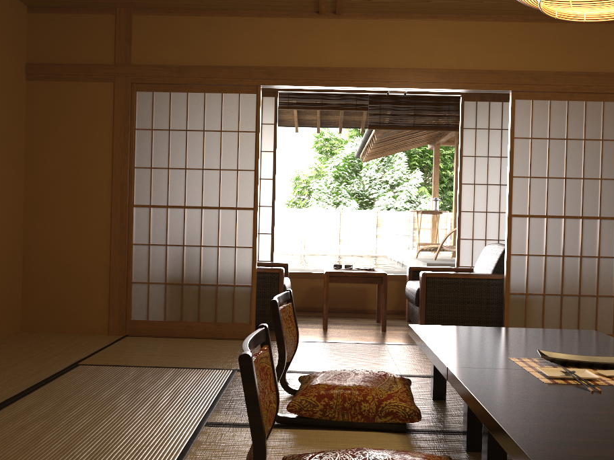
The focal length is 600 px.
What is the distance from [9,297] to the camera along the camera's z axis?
442 cm

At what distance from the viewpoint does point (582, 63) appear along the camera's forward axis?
4479 millimetres

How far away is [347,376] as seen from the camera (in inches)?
111

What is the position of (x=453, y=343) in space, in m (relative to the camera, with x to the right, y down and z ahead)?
(0.66, 0.52, 2.69)

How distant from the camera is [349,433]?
2513mm

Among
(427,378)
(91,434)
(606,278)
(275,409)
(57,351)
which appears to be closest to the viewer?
(275,409)

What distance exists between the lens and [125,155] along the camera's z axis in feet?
15.0

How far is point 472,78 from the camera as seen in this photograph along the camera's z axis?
14.7 ft

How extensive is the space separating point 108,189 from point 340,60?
2027 mm

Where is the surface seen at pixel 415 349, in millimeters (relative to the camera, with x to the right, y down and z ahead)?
(788, 872, 4344)

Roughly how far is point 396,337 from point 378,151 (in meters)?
5.79

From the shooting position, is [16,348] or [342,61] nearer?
[16,348]

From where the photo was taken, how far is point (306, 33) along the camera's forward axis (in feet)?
14.9

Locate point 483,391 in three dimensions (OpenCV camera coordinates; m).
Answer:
(0.56, 0.52, 1.90)

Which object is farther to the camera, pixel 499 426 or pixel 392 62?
pixel 392 62

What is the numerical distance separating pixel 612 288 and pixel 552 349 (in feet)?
18.4

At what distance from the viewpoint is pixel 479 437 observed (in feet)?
7.66

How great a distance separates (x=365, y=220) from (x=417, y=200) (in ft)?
20.0

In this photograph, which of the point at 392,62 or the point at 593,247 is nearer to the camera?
the point at 392,62

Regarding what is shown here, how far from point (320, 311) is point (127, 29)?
3241mm

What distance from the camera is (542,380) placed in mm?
2050

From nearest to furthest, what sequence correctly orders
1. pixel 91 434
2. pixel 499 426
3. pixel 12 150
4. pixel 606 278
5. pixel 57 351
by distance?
pixel 499 426
pixel 91 434
pixel 57 351
pixel 12 150
pixel 606 278

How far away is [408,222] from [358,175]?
593 centimetres
